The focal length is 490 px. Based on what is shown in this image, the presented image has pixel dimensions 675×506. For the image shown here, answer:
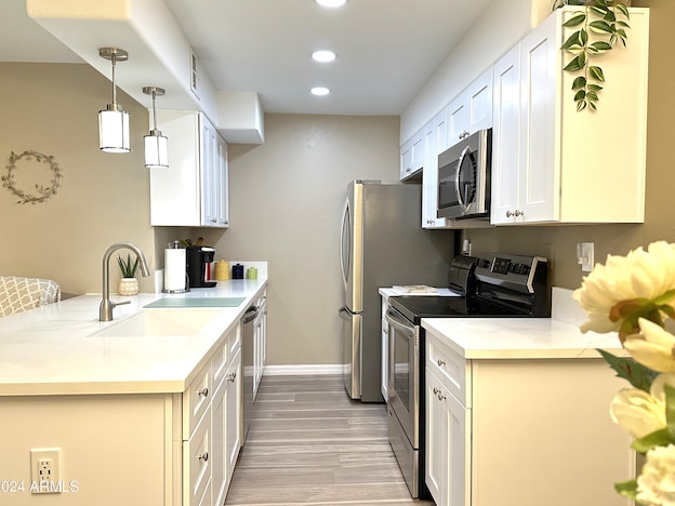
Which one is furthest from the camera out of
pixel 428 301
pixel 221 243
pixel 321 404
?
pixel 221 243

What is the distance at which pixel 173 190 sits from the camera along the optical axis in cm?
316

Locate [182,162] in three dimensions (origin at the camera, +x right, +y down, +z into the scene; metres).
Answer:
(-0.99, -0.58, 3.15)

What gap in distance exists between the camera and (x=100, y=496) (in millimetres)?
1372

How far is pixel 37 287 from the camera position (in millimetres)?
2929

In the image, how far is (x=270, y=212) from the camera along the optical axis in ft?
15.0

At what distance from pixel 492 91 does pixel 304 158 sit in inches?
97.4

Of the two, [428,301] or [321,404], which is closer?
[428,301]

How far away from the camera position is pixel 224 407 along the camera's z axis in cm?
222

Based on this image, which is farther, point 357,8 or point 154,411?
point 357,8

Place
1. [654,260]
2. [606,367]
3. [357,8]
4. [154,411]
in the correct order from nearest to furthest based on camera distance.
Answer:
[654,260] < [154,411] < [606,367] < [357,8]

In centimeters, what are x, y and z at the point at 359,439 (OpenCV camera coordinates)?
(14, 119, 316)

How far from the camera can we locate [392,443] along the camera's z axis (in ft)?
9.78

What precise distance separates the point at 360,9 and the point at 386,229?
172 cm

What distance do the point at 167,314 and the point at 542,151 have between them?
2.01 meters

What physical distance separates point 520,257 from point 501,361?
0.91m

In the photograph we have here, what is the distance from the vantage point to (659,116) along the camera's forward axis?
67.8 inches

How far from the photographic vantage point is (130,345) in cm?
172

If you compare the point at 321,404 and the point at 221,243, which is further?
the point at 221,243

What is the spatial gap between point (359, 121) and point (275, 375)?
8.13ft

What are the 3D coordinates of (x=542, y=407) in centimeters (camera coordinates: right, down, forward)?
(74, 56, 180)

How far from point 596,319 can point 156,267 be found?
309 centimetres

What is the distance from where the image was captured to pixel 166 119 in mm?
3141
